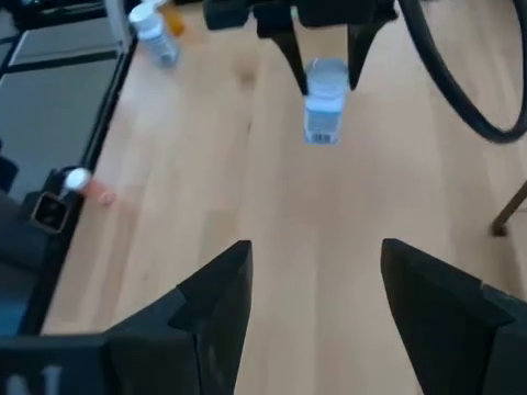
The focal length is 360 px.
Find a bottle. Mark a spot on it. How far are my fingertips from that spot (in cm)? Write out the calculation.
Where the fingertips would meet: pixel (322, 255), depth ≈ 10.9 cm
Bottle: pixel (156, 38), depth ≈ 53.9 cm
Forward = object depth - fingertip depth = 53.9 - 10.9 = 43.0 cm
Right of the fingertips ≈ -21.1 cm
Down from the fingertips ≈ -25.7 cm
Straight-line distance = √(forward² + right² + down²) = √(43.0² + (-21.1)² + (-25.7)²) = 54.4 cm
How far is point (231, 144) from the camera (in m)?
0.486
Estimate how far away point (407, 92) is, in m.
0.464
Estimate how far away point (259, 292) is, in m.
0.387
